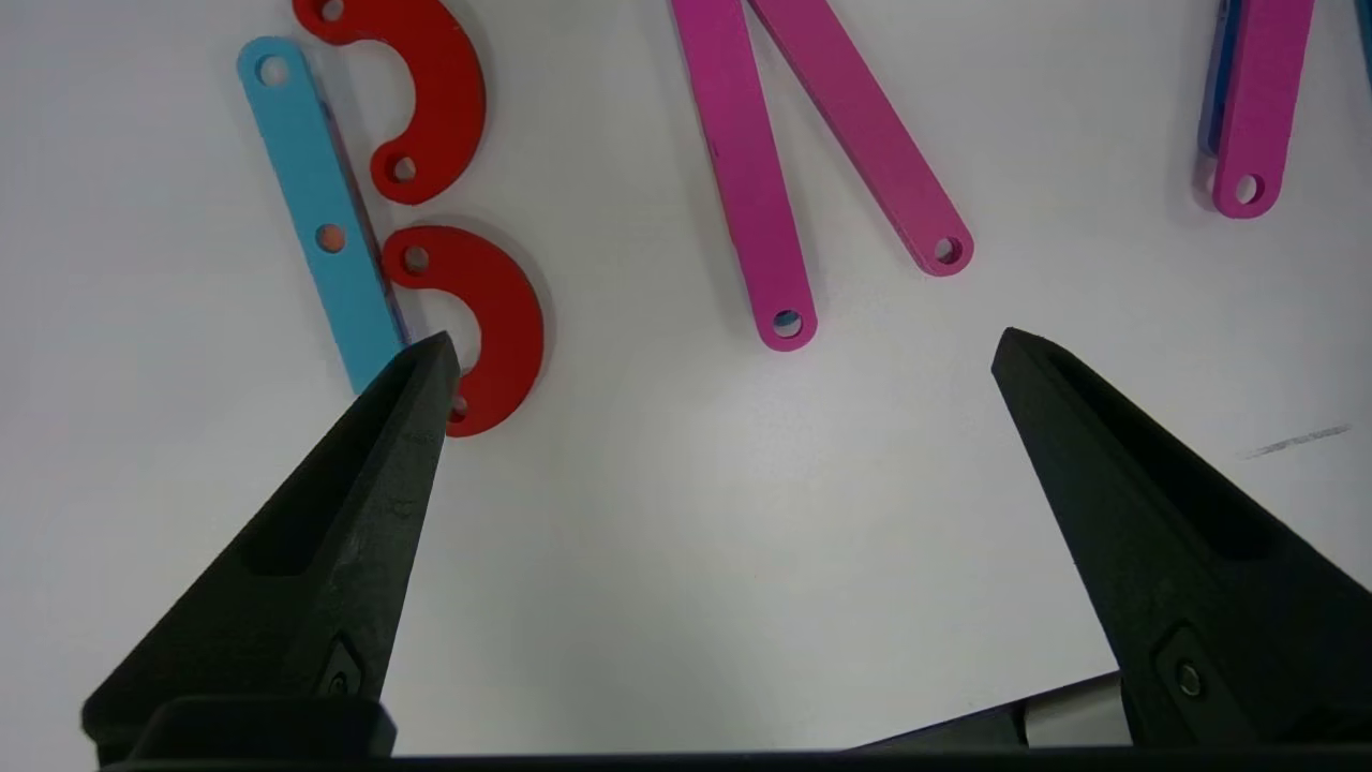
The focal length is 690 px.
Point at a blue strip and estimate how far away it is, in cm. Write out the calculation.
Position in the image: (322, 214)
Edges: (293, 221), (357, 198)
Span in pixels = sqrt((357 - 293)^2 + (221 - 198)^2) = 68 px
Physical span ≈ 2.2 cm
Distance = focal length * physical span / span in pixels = 690 * 2.2 / 68 = 22.3 cm
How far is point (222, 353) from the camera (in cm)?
23.6
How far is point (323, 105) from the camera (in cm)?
21.8
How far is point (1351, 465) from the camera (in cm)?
25.4
